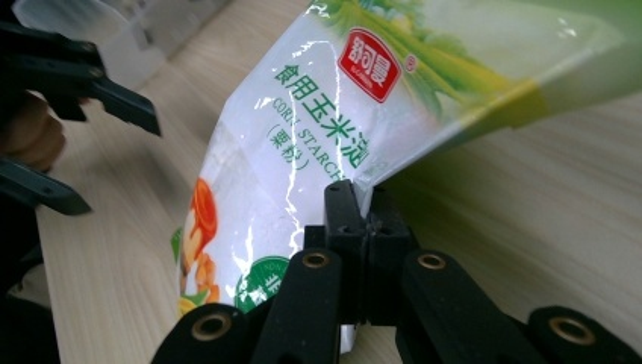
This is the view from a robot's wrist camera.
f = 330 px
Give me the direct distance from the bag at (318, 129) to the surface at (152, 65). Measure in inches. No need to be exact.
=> 12 inches
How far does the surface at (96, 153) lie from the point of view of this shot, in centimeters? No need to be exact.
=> 32 centimeters
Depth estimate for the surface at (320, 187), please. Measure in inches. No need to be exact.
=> 5 inches
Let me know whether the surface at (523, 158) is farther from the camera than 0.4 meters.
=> no
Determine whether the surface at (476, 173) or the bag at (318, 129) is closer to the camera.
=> the bag at (318, 129)
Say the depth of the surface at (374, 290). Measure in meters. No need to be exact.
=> 0.08 meters
